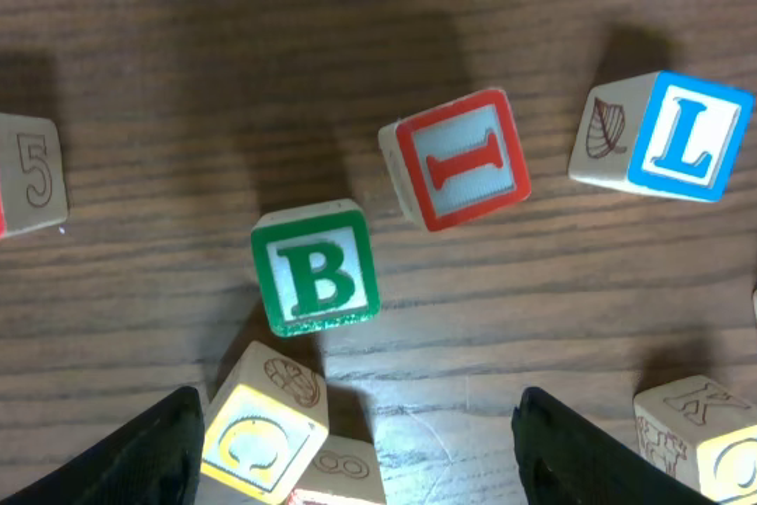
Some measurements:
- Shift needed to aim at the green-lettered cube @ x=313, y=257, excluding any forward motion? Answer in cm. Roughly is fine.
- left: 1 centimetre, then up: 2 centimetres
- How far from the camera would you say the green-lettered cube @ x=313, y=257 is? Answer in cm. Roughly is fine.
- 12 centimetres
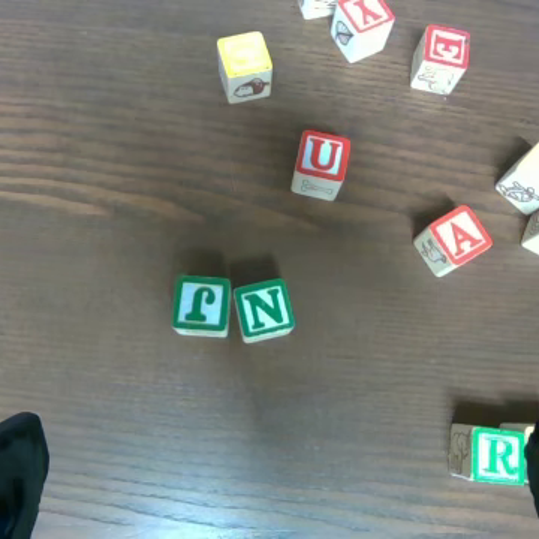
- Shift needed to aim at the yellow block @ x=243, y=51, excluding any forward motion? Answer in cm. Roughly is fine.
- left: 2 centimetres, then up: 6 centimetres
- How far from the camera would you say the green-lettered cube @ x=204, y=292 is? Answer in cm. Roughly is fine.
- 27 centimetres
